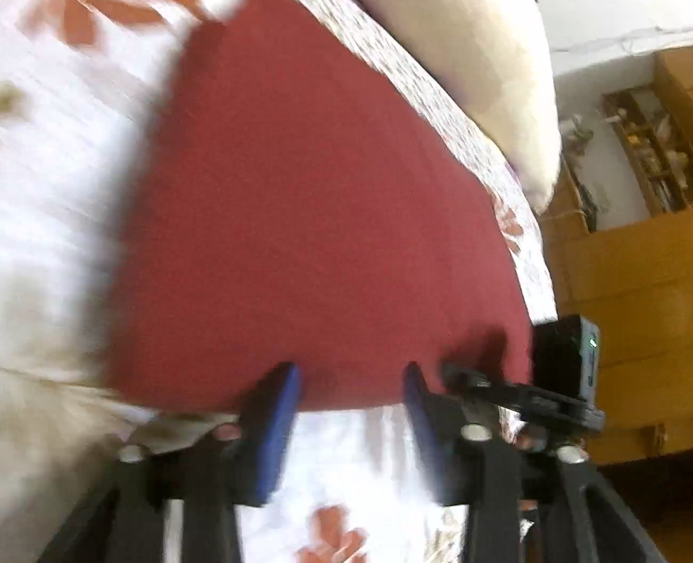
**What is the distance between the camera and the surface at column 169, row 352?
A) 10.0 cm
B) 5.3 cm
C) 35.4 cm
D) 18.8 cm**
A)

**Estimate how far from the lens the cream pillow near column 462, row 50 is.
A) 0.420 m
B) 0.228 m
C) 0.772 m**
A)

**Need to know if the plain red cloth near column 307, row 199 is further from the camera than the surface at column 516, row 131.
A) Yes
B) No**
B)

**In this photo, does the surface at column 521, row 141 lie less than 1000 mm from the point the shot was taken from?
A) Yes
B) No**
A)

